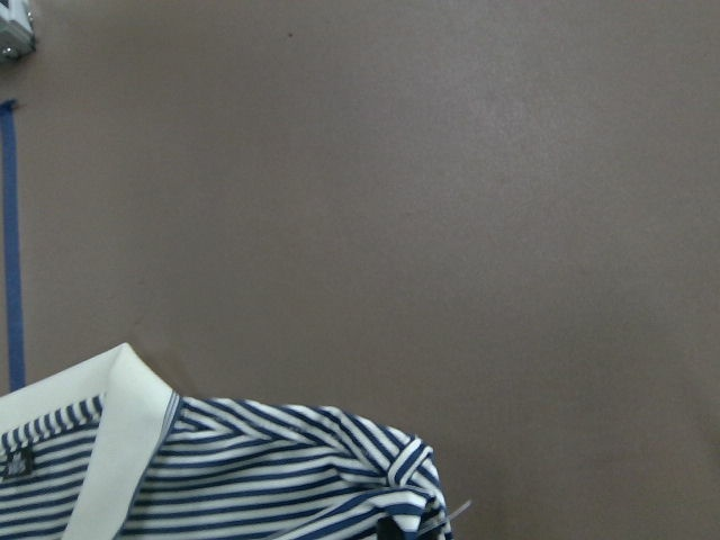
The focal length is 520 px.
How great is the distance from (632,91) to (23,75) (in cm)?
35.5

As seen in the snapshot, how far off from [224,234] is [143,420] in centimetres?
10.0

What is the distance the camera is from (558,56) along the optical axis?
259 mm

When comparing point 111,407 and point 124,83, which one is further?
point 124,83

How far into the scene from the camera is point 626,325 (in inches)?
8.86

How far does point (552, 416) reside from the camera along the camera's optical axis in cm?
22.3

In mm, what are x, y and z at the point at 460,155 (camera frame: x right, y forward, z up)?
(49, 259, 56)

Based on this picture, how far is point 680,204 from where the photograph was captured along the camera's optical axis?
0.23 m

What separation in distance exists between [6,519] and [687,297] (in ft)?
1.13

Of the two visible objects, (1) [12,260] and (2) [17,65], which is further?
(2) [17,65]

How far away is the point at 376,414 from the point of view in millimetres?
238

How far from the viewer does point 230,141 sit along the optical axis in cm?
28.8

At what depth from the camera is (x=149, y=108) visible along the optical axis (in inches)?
11.96

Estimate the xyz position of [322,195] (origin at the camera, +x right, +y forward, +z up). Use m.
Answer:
(-0.020, 0.269, 0.038)

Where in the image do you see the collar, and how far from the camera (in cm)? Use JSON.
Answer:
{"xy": [108, 449], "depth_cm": 25.3}

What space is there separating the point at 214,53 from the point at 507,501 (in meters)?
0.28

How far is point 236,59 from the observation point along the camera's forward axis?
29.9 centimetres

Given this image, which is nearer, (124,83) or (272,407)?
(272,407)
